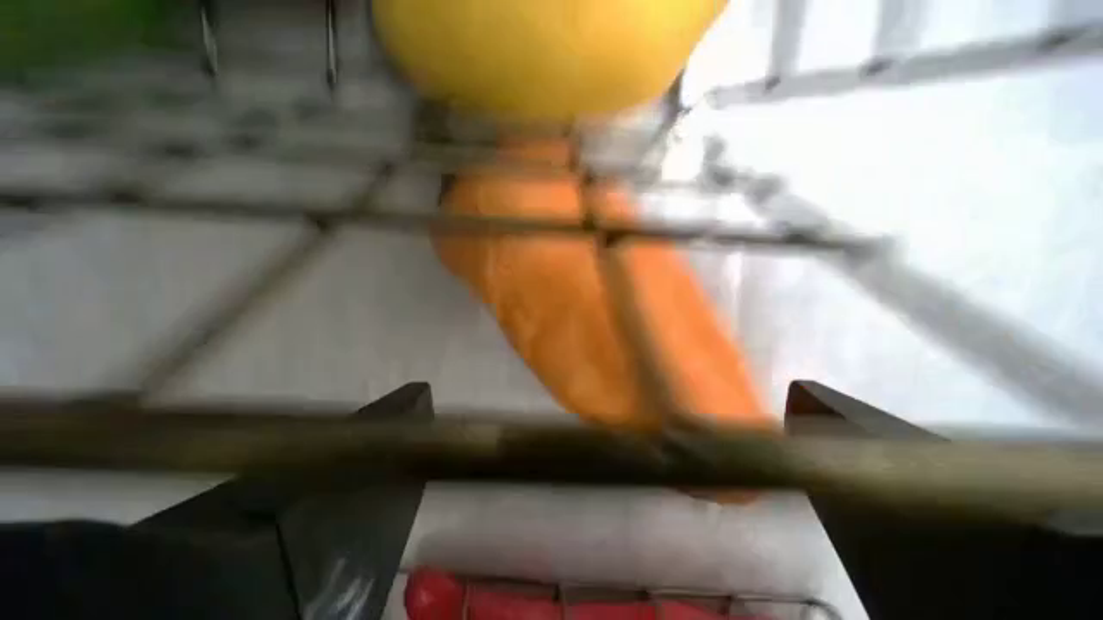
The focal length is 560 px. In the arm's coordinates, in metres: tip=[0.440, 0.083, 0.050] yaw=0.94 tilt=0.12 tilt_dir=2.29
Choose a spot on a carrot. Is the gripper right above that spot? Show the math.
Carrot: pixel (593, 310)
Where the gripper would land: (600, 372)
Error right in the image ≈ -0.001 m
Error up in the image ≈ 0.014 m
Image right, in the arm's axes = (cos(yaw), sin(yaw)) = (cos(0.94), sin(0.94)) = (0.590, 0.808)
Image up, in the arm's axes = (-sin(yaw), cos(yaw)) = (-0.808, 0.590)
Move = error right * image right + error up * image up = -0.001 * (0.590, 0.808) + 0.014 * (-0.808, 0.590) = (-0.012, 0.007) m
Target = tip + move = (0.440, 0.083) + (-0.012, 0.007) = (0.428, 0.090) m
Distance to move = sqrt((-0.012)^2 + 0.007^2) = 0.014 m
Lined up (within 0.02 m)? 0.014 < 0.02, so yes
